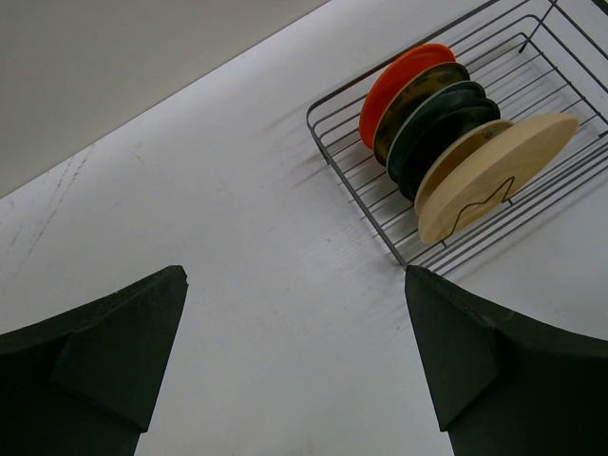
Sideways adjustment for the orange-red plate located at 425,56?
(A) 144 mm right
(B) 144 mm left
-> (A)
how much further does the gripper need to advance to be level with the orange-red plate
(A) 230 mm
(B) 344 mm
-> (B)
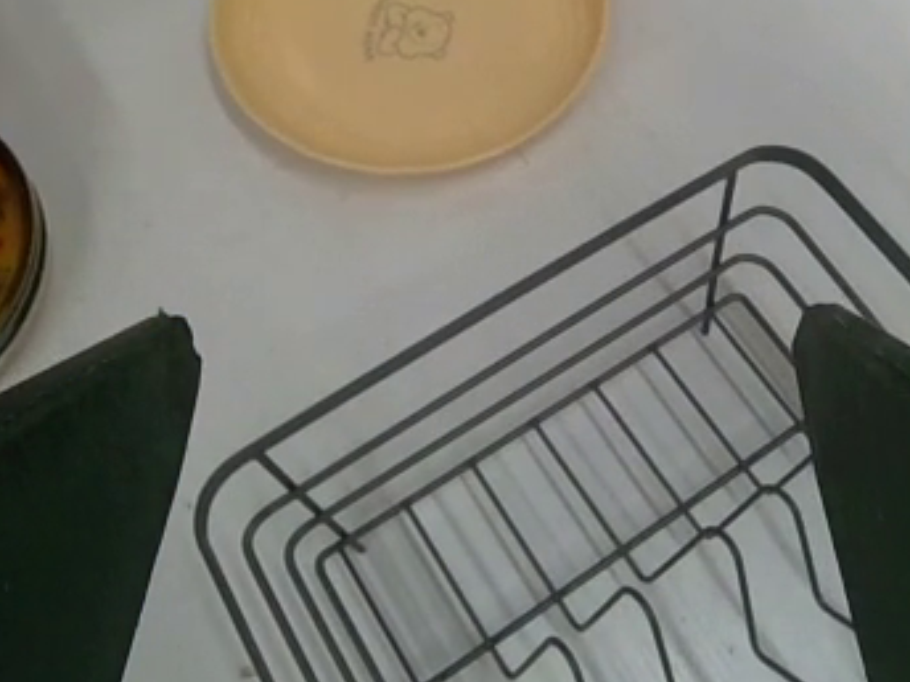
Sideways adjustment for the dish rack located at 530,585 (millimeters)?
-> 5 mm right.
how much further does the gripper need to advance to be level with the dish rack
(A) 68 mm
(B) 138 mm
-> (A)
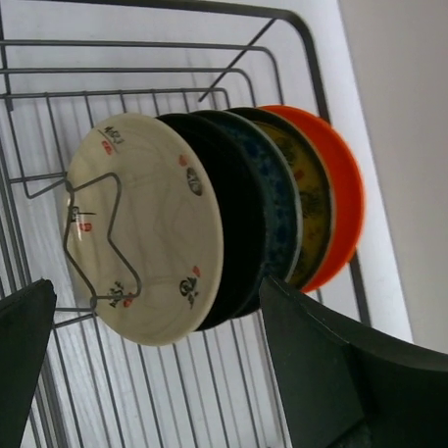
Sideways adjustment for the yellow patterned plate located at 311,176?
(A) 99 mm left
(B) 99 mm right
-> (B)
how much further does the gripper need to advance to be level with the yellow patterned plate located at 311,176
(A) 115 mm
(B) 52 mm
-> (A)
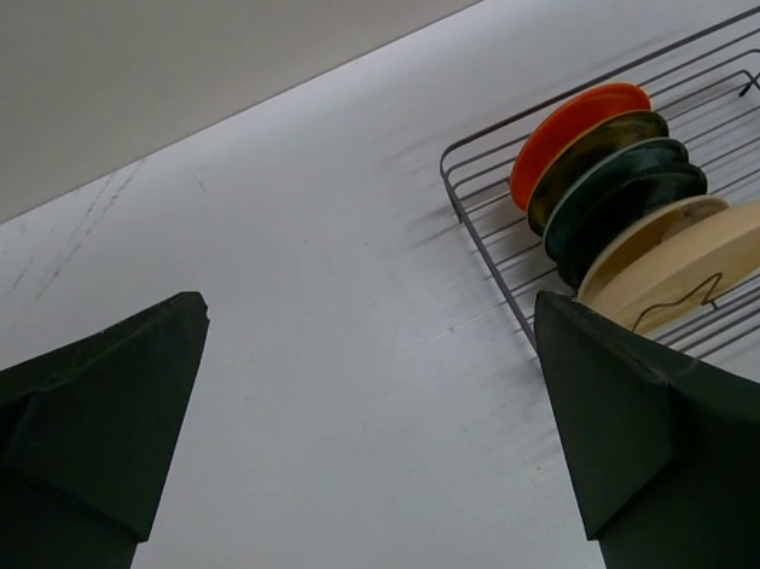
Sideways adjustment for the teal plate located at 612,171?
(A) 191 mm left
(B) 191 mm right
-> (B)
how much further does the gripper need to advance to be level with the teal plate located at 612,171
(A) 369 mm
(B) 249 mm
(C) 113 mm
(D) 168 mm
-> (B)
